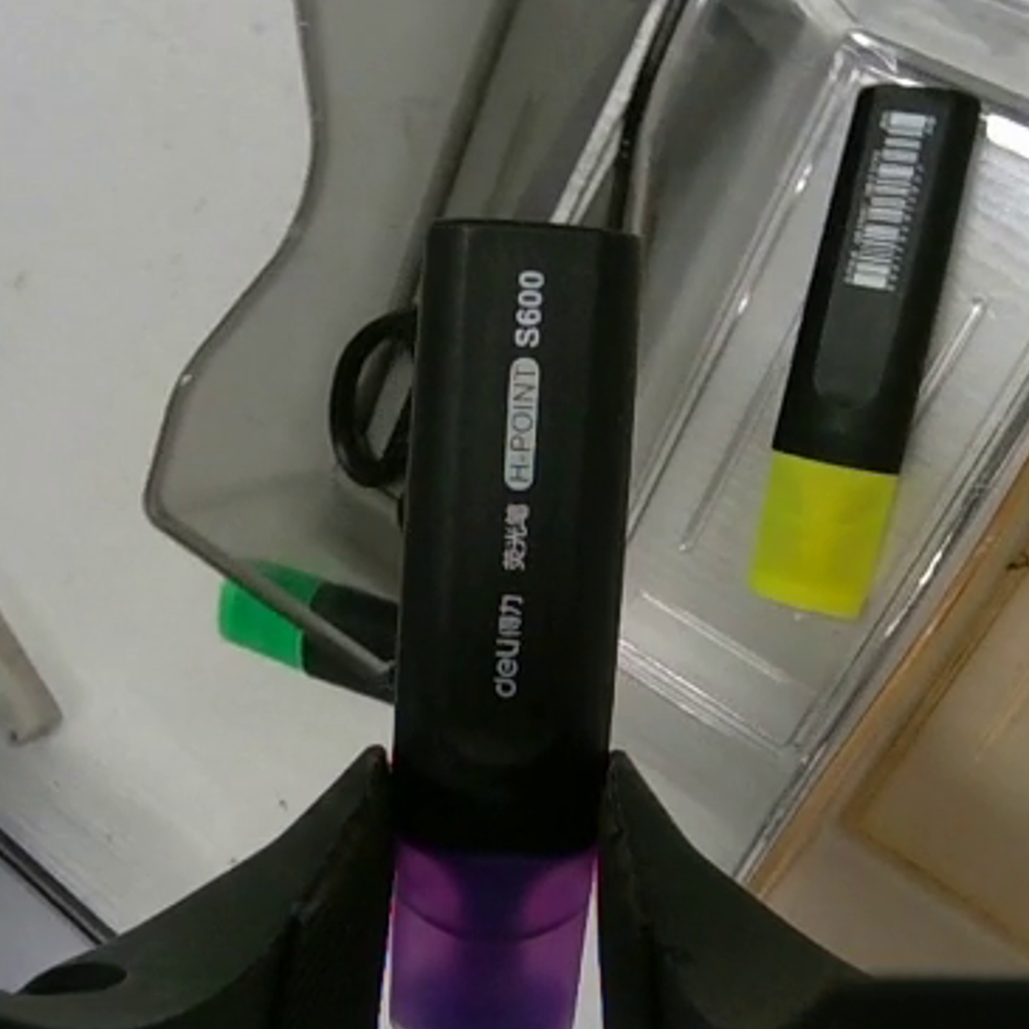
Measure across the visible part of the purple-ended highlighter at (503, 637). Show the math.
Actual size ≈ 2.6 cm
Edges: (398, 630), (615, 645)
Size in pixels = √((615 - 398)² + (645 - 630)²) = 218 px
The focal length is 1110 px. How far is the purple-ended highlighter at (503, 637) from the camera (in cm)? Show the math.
Depth = focal length × actual size / size in pixels = 1110 × 2.6 / 218 = 13.2 cm
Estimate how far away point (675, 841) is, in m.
0.11
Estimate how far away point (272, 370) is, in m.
0.27
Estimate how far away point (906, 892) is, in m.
0.26
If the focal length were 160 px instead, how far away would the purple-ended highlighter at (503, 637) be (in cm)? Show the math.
Depth = focal length × actual size / size in pixels = 160 × 2.6 / 218 = 1.9 cm
